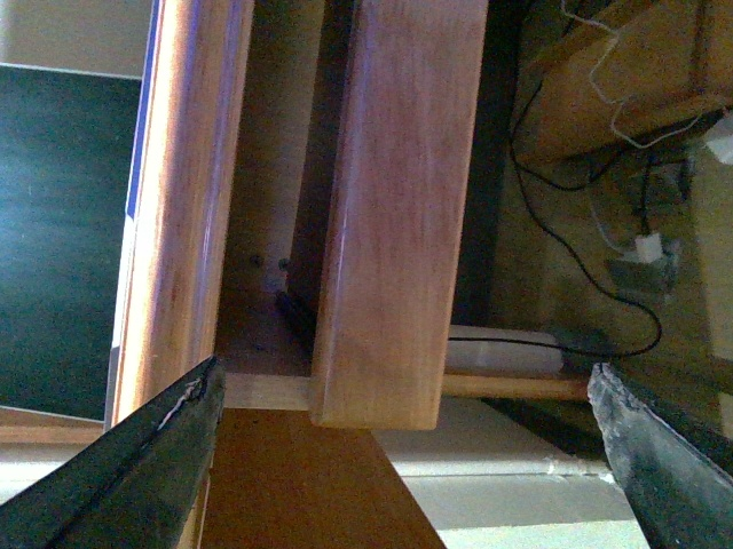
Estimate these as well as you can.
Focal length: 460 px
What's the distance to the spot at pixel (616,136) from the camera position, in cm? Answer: In camera coordinates, the spot at pixel (616,136) has a depth of 79.5 centimetres.
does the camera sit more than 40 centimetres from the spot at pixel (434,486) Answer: Yep.
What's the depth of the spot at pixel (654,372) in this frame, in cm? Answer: The spot at pixel (654,372) is at a depth of 75.8 centimetres.
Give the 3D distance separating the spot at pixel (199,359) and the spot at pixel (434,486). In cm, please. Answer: The actual distance between the spot at pixel (199,359) and the spot at pixel (434,486) is close to 53.6 centimetres.
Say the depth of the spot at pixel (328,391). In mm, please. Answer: From the viewpoint of this photo, the spot at pixel (328,391) is 155 millimetres away.
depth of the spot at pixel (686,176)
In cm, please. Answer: Looking through the camera, the spot at pixel (686,176) is about 74.3 centimetres away.
